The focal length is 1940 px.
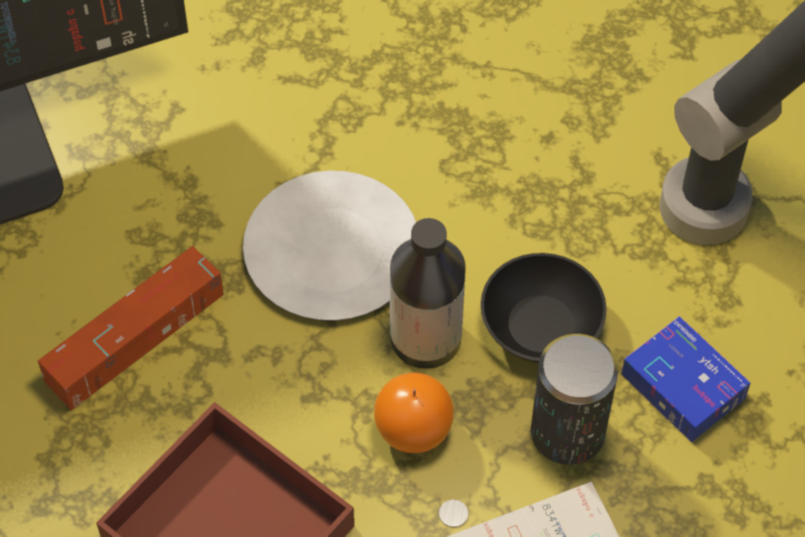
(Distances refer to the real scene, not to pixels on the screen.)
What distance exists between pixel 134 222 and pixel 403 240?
0.836ft

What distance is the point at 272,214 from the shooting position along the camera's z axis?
1.81 meters

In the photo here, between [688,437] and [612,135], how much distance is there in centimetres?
33.2

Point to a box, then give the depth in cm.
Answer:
(131,327), 171.3 cm

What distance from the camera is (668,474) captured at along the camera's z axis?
1684mm

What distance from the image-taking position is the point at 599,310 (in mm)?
1739

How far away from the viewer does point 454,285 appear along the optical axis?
1.64 m

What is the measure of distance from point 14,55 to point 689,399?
67.9 cm

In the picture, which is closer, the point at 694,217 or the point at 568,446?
the point at 568,446

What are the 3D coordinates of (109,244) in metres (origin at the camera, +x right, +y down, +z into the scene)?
(-0.274, -0.022, 1.807)

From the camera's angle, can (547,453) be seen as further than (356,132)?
No

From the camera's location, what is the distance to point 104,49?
1798mm

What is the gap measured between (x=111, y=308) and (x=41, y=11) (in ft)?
0.89

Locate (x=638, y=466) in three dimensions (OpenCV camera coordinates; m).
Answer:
(0.206, 0.173, 1.687)

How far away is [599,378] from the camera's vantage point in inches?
62.77

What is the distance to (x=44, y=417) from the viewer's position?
1.71 metres

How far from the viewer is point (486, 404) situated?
171.9 cm
